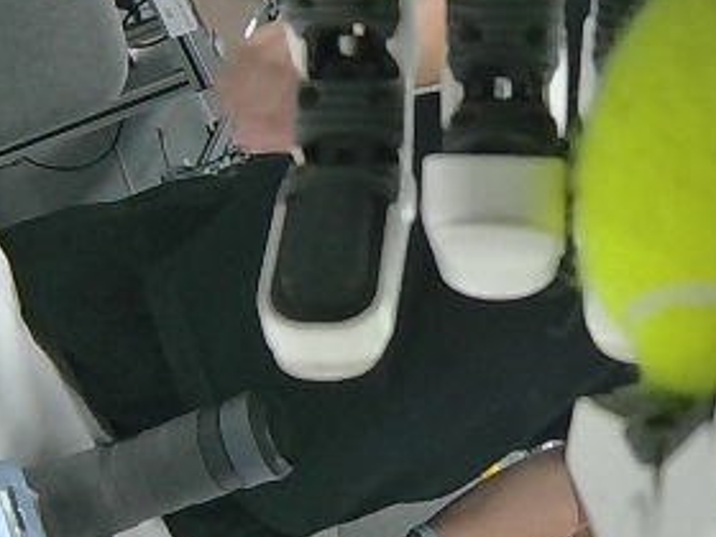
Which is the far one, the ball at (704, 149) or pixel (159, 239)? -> Farther: pixel (159, 239)
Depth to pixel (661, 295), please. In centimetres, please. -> Looks like 9.7 cm.
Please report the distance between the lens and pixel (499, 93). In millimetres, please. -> 178 mm, roughly.
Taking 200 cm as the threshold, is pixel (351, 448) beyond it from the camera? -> nope
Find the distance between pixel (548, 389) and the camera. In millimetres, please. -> 1183 mm, roughly.
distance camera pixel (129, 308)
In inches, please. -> Close to 46.7 in.
